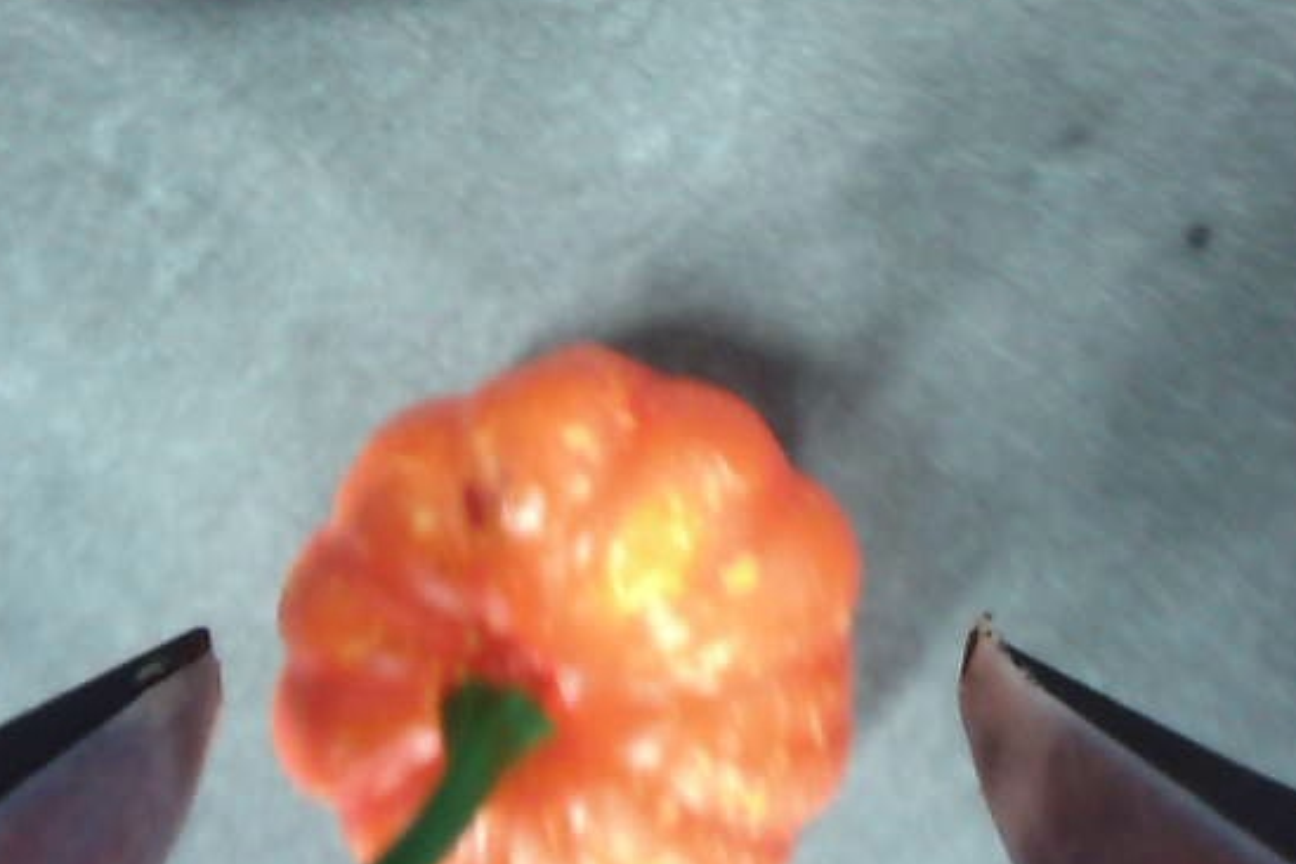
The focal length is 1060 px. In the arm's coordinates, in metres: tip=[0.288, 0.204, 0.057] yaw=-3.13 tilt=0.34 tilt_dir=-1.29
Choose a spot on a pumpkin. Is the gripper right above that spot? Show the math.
Pumpkin: pixel (572, 645)
Spot straight below the gripper: (593, 657)
Gap right in the picture: about -0.003 m
Gap up in the picture: about 0.002 m
Picture right, in the arm's axes = (cos(yaw), sin(yaw)) = (cos(-3.13), sin(-3.13)) = (-1.000, -0.012)
Picture up, in the arm's axes = (-sin(yaw), cos(yaw)) = (0.012, -1.000)
Move = gap right * picture right + gap up * picture up = -0.003 * (-1.000, -0.012) + 0.002 * (0.012, -1.000) = (0.003, -0.002) m
New position = tip + move = (0.288, 0.204) + (0.003, -0.002) = (0.291, 0.202) m
Length of the move = sqrt(0.003^2 + (-0.002)^2) = 0.004 m
Lined up (within 0.02 m)? 0.004 < 0.02, so yes
